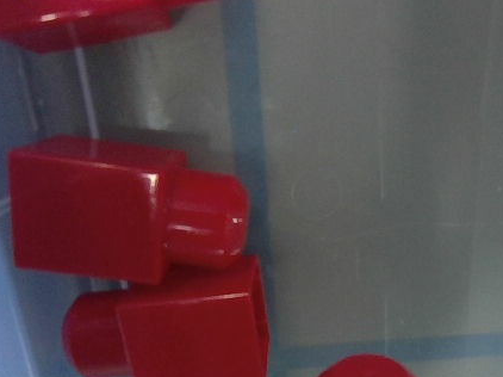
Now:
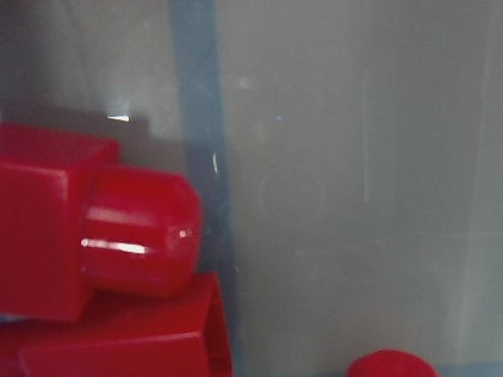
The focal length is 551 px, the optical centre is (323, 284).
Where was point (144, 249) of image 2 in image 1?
[209, 230]
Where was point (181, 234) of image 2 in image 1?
[235, 220]
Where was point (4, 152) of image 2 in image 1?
[111, 159]
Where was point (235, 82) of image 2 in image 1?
[274, 107]
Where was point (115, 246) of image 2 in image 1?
[188, 228]
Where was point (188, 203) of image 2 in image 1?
[240, 197]
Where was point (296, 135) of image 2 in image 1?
[320, 146]
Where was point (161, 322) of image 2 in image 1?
[220, 287]
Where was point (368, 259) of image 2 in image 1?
[379, 245]
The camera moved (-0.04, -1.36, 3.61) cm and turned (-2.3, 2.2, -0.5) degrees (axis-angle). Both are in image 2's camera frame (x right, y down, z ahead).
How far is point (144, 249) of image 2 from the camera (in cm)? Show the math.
Match in image 1: (209, 230)
Lens distortion: small
Corrected for the turn = (209, 230) rotated by (2.3, -2.2, 0.5) degrees = (187, 206)
Disparity in x = 187 - 144 = 43 px
Pixels from centre = 187 - 323 = -136 px
Depth = (focal length × move right - pixels from centre × move ahead) / disparity = (551 × (-0.04) - (-136) × 3.61) / 43 = (-22.04 - (-490.96)) / 43 = 468.92 / 43 = 10.9 cm
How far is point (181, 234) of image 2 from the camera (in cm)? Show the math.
Match in image 1: (235, 220)
Lens distortion: small
Corrected for the turn = (235, 220) rotated by (2.3, -2.2, 0.5) degrees = (213, 196)
Disparity in y = 196 - 234 = -38 px
Pixels from centre = 196 - 284 = -88 px
Depth = (focal length × move down - pixels from centre × move ahead) / disparity = (551 × (-1.36) - (-88) × 3.61) / (-38) = (-749.36 - (-317.68)) / (-38) = -431.68 / (-38) = 11.4 cm
